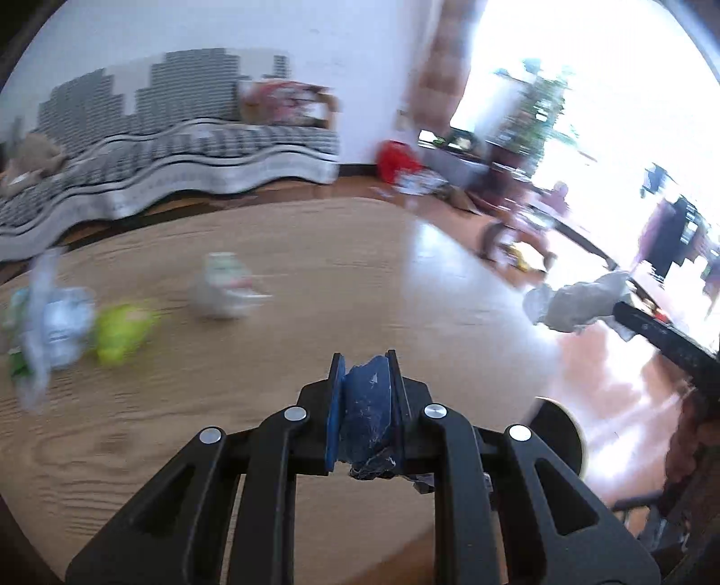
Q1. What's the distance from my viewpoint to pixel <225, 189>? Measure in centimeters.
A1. 85.0

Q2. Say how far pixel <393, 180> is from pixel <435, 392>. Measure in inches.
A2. 85.4

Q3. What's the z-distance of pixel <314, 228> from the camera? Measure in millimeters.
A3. 458

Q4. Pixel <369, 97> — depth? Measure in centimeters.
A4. 173.8

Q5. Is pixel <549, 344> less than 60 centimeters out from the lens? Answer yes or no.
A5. Yes.

